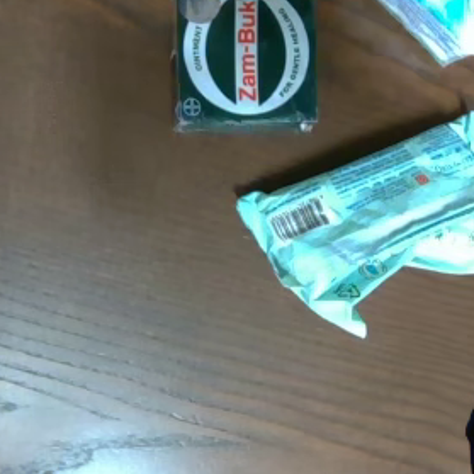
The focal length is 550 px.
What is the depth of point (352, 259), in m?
0.238
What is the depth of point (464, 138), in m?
0.257
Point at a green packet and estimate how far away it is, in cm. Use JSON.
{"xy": [405, 209], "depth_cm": 24.0}
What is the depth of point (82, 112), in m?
0.253
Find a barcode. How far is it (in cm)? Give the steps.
Location: (303, 218)
Opposite edges: (274, 231), (324, 209)
Apparent size = √((324 - 274)² + (231 - 209)²) = 55 px
Real size ≈ 2.4 cm
Distance = focal length × real size / apparent size = 550 × 2.4 / 55 = 24.0 cm
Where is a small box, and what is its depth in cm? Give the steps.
Location: (247, 21)
Opposite edges: (174, 55), (315, 55)
Apparent size = 315 - 174 = 141 px
Real size ≈ 6.2 cm
Distance = focal length × real size / apparent size = 550 × 6.2 / 141 = 24.2 cm
